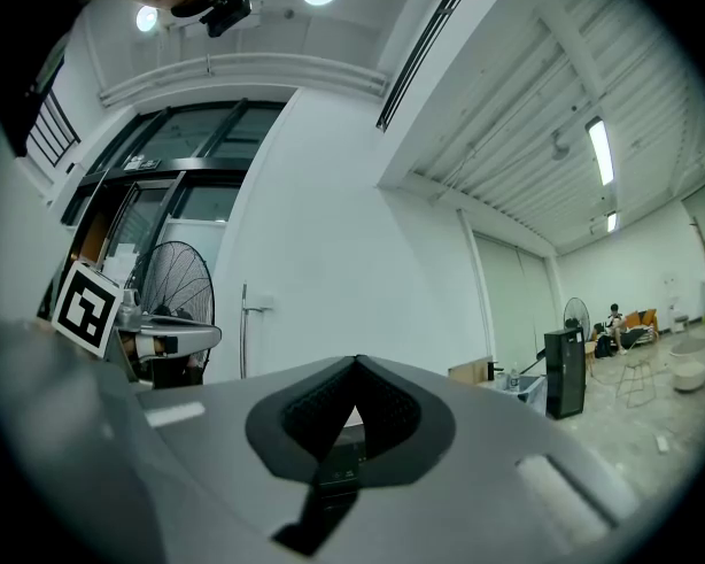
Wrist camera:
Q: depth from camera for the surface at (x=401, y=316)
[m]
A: 1.23 m.
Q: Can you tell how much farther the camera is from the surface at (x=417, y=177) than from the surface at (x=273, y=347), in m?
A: 0.67 m.
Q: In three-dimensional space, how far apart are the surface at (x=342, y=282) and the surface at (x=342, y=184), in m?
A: 0.89 m.
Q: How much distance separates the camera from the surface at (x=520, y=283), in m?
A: 2.23 m.
